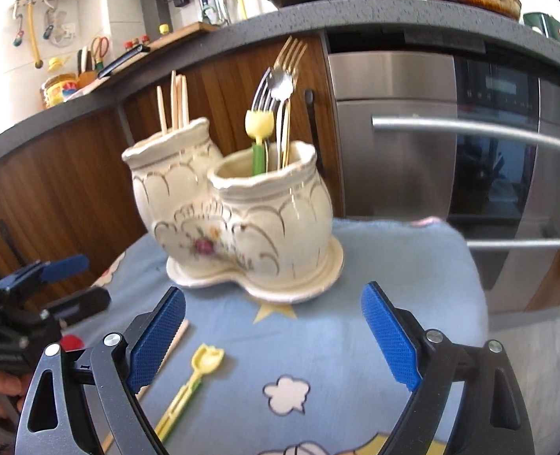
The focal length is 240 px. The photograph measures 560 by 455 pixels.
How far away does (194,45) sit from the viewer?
0.304 metres

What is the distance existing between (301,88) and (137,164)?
284mm

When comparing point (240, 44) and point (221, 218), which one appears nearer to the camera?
point (221, 218)

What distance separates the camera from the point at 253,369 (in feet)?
0.517

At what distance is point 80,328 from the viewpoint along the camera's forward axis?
19.6 centimetres

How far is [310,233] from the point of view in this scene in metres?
0.164

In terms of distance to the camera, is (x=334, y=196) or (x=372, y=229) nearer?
(x=372, y=229)

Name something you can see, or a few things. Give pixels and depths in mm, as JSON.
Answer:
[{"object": "blue cloth", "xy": [412, 262], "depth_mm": 210}, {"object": "yellow pick", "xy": [188, 388], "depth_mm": 142}, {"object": "twin-pot holder", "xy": [235, 223], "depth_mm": 158}]

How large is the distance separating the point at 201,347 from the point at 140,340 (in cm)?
12.0

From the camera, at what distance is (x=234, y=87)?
363mm

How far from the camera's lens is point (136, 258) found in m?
0.292

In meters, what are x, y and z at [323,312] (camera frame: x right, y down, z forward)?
(0.036, 0.071, 0.192)

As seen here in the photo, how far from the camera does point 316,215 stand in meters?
0.163

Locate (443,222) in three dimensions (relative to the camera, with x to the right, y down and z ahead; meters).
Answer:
(0.214, -0.005, 0.267)

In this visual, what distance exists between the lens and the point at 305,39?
285 millimetres

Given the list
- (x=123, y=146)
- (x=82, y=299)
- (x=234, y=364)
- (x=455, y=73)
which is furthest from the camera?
(x=123, y=146)

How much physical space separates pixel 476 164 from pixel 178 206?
444 millimetres

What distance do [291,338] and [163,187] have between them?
0.499ft
